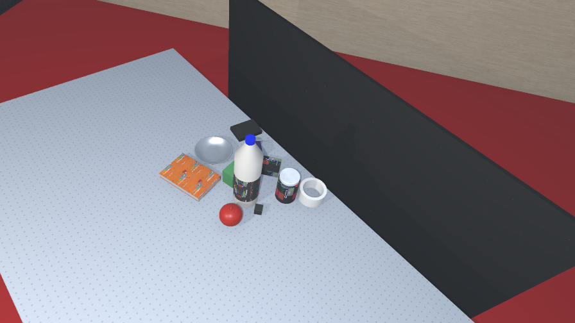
Looking at this photo, what's the depth of the box at x=271, y=166? [m] 1.28
Next, the distance between the jar at x=287, y=185 and the bowl at x=213, y=150. [m] 0.37
the depth at the bowl at x=213, y=150? [m] 1.32
Tell me the distance from the viewpoint to the jar at x=287, y=185. [m] 1.13
Between the point at x=195, y=163 and the box at x=271, y=166, how far is it? [m] 0.28
